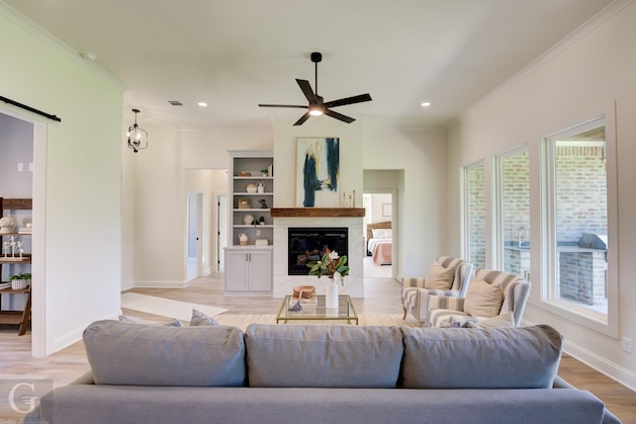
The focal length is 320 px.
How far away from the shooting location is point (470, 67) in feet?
12.6

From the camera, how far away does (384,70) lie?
12.9 ft

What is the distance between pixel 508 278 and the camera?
2832 millimetres

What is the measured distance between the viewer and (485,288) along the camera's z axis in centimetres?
290

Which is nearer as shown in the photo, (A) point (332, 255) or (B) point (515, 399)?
(B) point (515, 399)

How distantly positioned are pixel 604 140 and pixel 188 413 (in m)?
3.85

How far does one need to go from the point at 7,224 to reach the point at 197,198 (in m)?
3.65

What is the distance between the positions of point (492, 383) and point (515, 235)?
3762 millimetres

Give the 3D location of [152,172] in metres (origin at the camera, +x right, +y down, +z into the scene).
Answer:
(-3.31, -0.79, 6.47)

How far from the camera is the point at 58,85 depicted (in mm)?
3361

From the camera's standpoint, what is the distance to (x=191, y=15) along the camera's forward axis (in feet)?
9.36

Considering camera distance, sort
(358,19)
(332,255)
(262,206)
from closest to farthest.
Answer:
(358,19) → (332,255) → (262,206)

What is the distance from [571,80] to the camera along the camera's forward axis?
3218mm

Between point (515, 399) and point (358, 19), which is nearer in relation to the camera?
point (515, 399)

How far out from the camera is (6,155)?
4.08 metres

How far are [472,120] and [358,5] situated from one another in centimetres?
353

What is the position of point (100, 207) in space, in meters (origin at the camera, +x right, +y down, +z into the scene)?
(-2.68, -0.05, 4.00)

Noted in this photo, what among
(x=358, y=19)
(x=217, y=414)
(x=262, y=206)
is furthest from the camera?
(x=262, y=206)

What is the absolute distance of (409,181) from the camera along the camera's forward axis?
6426 mm

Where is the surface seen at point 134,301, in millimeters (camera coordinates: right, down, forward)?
(-3010, 1465, 5333)

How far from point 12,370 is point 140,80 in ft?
11.2

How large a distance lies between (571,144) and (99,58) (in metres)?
5.26
